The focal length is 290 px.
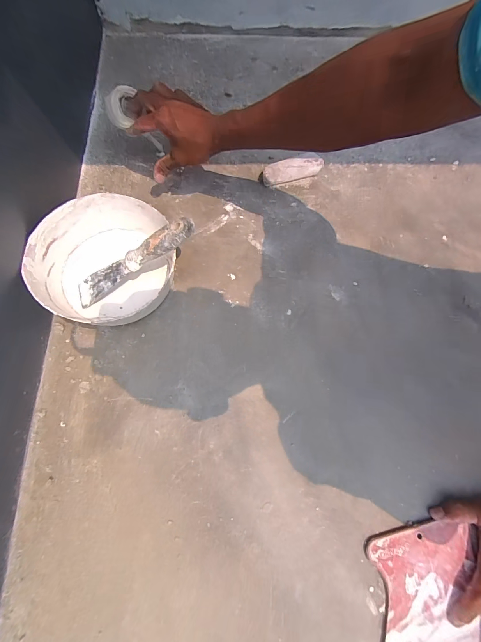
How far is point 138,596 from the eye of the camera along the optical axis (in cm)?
31.6

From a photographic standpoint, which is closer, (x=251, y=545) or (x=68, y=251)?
(x=251, y=545)

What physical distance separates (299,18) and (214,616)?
3.241 ft

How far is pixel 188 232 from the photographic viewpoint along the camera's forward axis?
0.378 meters

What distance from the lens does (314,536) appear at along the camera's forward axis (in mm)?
345

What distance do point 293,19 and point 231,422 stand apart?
0.794m

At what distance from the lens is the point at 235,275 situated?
18.20 inches

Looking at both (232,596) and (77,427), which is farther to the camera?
(77,427)

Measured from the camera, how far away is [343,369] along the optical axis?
1.366ft

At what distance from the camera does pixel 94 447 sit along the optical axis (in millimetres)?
369

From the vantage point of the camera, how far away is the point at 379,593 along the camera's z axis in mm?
329

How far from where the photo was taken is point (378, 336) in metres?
0.436

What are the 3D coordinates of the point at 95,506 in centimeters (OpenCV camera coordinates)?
(-17.0, 21.8, 34.6)

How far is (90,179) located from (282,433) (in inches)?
20.49

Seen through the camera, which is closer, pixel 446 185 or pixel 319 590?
pixel 319 590

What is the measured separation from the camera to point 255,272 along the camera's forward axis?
1.523 feet

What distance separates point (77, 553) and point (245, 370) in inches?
11.05

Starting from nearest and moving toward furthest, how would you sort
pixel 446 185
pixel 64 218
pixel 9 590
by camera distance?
pixel 9 590 < pixel 64 218 < pixel 446 185

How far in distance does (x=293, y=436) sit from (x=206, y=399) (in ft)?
0.408

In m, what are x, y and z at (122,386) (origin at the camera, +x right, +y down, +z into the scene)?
(-0.159, 0.088, 0.397)

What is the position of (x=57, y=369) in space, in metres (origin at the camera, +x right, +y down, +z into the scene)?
(-0.250, 0.067, 0.401)

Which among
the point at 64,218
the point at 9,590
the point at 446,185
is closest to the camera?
the point at 9,590

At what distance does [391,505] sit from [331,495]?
0.248 feet
